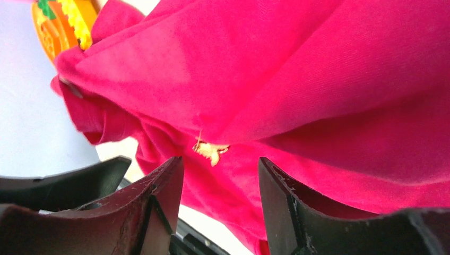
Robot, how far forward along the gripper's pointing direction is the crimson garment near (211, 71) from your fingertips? 5.6 centimeters.
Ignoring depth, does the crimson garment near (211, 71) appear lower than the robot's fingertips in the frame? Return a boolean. False.
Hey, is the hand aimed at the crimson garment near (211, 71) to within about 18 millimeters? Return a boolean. False
